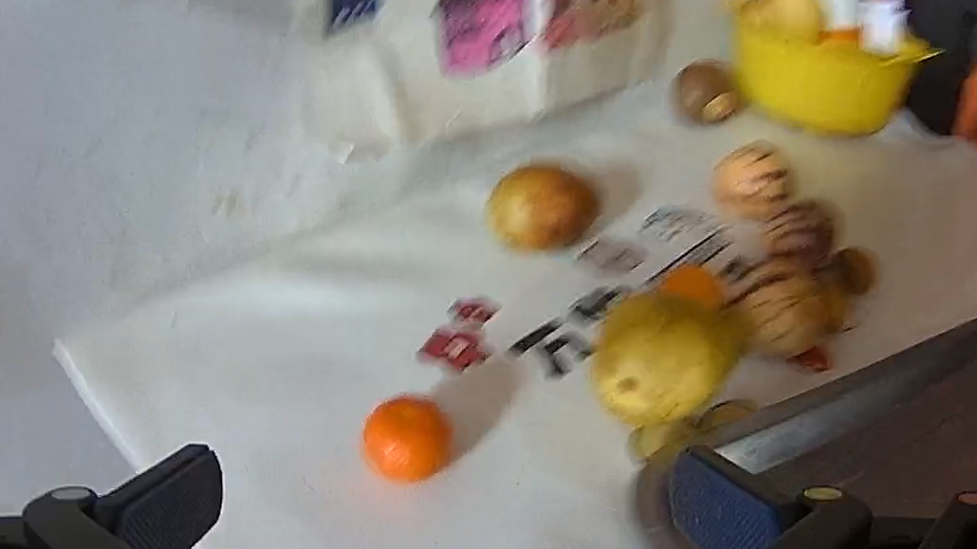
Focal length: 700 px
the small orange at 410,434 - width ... 3.2 cm
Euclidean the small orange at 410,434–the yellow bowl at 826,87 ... 49.7 cm
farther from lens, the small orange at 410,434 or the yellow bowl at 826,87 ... The yellow bowl
